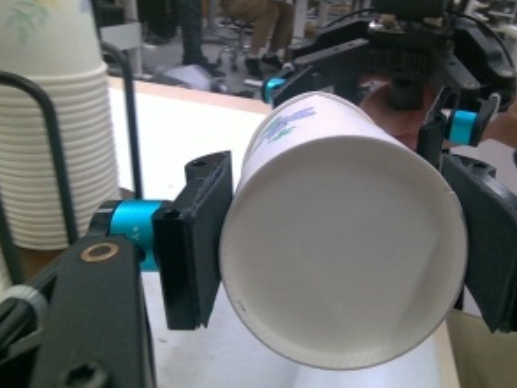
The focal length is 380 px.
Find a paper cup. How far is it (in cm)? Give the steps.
Location: (343, 237)
Opposite edges: (261, 339), (409, 151)
Size in the image = √((409 - 261)² + (339 - 151)²) = 239 px
Physical size ≈ 5.1 cm
Depth = focal length · physical size / size in the image = 380 · 5.1 / 239 = 8.1 cm
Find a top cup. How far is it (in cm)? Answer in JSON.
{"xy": [25, 27], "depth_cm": 18.8}
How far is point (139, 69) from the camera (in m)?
2.69
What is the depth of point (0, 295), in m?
0.19
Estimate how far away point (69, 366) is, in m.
0.04
